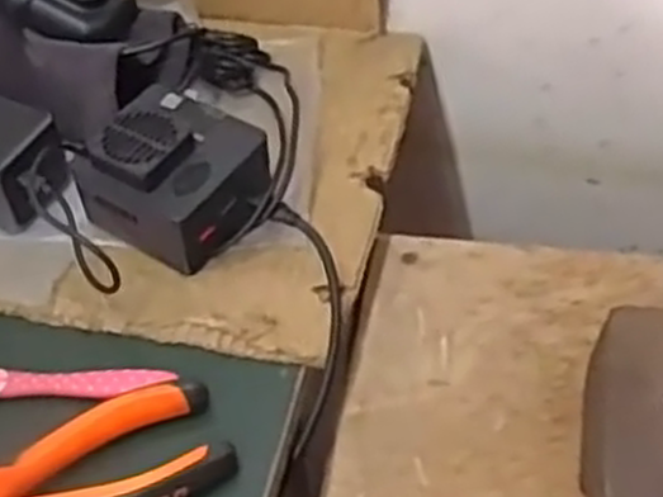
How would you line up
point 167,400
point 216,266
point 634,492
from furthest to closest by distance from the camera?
point 216,266, point 167,400, point 634,492

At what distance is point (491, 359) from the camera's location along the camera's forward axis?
1.665 ft

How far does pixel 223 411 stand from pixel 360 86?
0.707ft

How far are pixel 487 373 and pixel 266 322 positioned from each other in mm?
106

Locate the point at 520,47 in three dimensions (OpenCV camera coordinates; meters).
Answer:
(0.103, -0.114, 0.626)

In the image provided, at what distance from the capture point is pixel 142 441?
0.463m

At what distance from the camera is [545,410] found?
490 mm

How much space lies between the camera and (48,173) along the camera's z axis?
513 mm

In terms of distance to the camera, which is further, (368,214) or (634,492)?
(368,214)

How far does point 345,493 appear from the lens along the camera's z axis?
46.1cm

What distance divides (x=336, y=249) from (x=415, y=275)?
51 mm

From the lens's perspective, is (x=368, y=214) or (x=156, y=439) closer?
(x=156, y=439)

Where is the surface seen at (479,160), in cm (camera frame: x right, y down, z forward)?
(9.1, -5.6, 69.4)

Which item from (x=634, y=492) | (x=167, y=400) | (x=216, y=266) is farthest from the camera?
(x=216, y=266)

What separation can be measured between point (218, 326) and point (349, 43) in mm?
216

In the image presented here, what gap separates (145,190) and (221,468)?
140 millimetres

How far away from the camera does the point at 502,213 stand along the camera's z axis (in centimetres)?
71.5

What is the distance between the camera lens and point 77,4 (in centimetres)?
55.8

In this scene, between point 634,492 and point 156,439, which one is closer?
point 634,492

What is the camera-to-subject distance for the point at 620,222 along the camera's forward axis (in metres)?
0.703

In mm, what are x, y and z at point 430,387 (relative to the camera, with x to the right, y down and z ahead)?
(44, 66, 497)

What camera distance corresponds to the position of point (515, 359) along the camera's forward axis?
508mm

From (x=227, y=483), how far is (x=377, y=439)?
7.4cm
